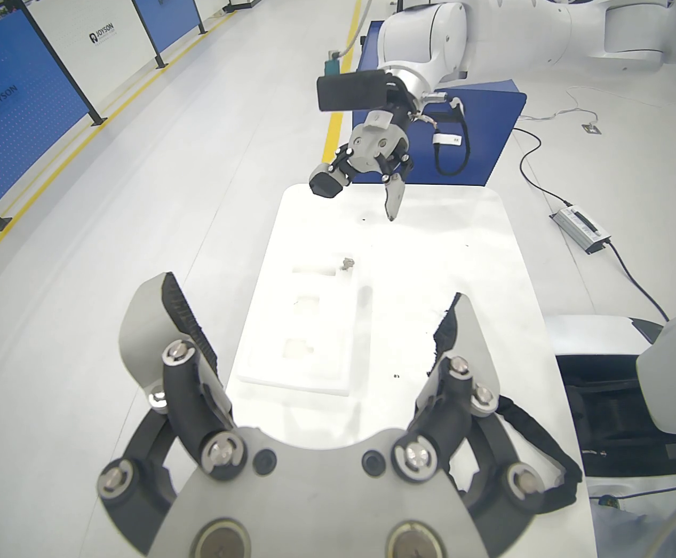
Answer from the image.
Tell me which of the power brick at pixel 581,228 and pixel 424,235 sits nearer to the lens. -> Pixel 424,235.
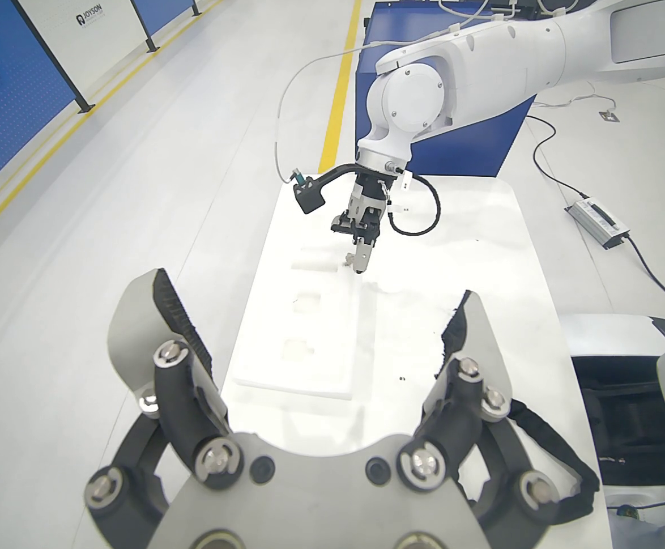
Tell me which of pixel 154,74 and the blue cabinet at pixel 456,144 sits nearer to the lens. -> The blue cabinet at pixel 456,144.
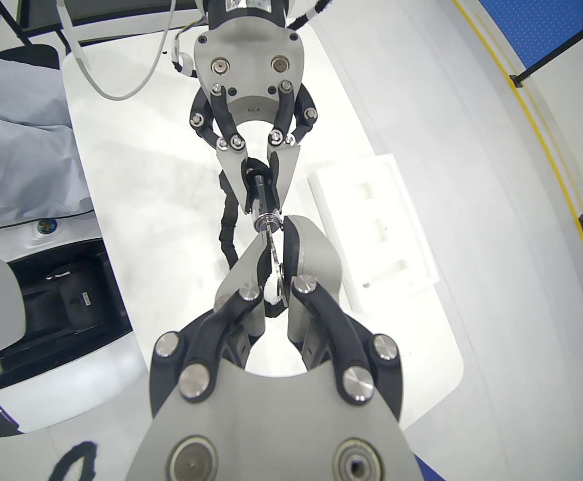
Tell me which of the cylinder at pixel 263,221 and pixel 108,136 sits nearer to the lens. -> The cylinder at pixel 263,221.
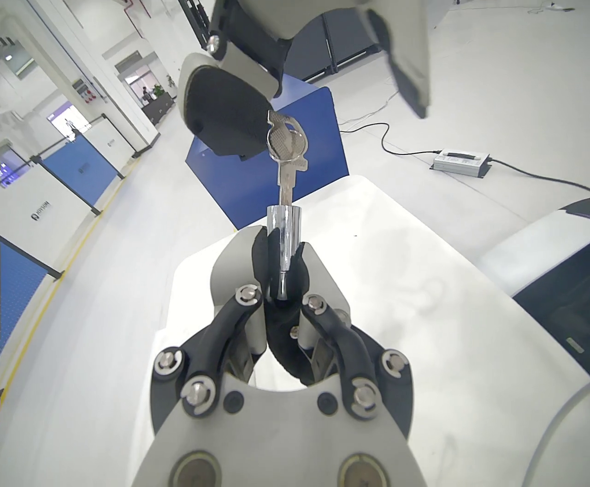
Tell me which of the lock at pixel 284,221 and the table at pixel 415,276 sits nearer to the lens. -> The lock.
